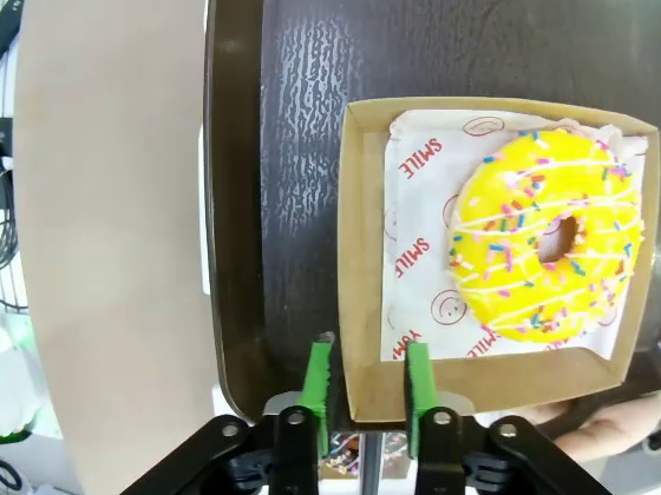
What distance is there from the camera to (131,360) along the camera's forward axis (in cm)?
42.8

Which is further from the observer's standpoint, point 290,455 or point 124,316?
point 124,316

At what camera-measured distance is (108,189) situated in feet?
1.275

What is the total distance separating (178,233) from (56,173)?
0.521 feet

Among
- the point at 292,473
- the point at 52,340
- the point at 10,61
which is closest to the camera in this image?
the point at 292,473

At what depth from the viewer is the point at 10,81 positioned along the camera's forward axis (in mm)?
495

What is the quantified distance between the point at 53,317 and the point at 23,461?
194.3cm

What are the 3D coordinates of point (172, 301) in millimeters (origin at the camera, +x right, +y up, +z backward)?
(-160, -54, -413)

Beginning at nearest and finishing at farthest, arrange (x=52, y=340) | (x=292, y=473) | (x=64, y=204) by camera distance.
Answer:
(x=292, y=473) < (x=64, y=204) < (x=52, y=340)

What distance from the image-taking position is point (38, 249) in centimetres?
40.1

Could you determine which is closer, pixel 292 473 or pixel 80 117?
pixel 292 473

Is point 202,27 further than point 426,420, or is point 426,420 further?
point 202,27

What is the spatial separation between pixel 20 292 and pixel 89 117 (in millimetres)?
380

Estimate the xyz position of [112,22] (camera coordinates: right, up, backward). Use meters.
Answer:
(-0.222, 0.227, -0.353)

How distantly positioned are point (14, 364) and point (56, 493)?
5.587 feet

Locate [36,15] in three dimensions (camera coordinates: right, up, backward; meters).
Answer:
(-0.333, 0.260, -0.346)

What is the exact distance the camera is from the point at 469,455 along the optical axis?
0.094m

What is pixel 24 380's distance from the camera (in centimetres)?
54.9

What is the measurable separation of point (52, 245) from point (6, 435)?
0.380m

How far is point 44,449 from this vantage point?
152.1 cm

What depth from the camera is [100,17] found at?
350 millimetres

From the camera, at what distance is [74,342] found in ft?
1.391

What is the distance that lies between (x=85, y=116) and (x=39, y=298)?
0.214 meters
